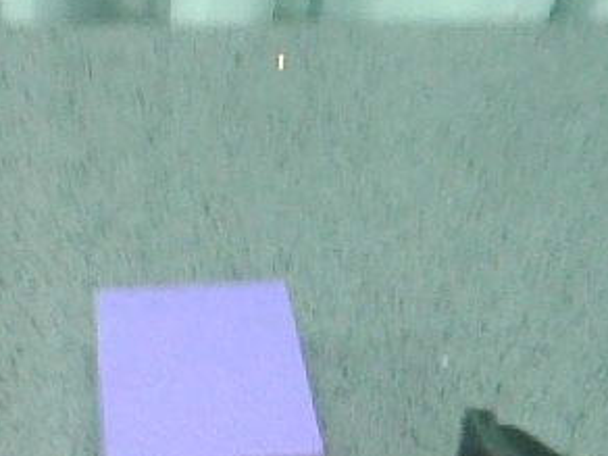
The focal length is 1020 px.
If you measured straight from the point at <330, 330> to the point at <146, 115> with a ruler, what would you get? Roughly is fine. Answer: Just about 14 centimetres.
Going by depth from the camera, is the point at <330, 330> the nearer one relative to the point at <475, 452>? Answer: no
closer to camera: the point at <502, 429> or the point at <17, 94>? Answer: The point at <502, 429> is nearer the lens.
For the point at <465, 115> and the point at <398, 302>, how much farther from the camera is the first? Roughly is fine. Answer: 8 centimetres more distance.
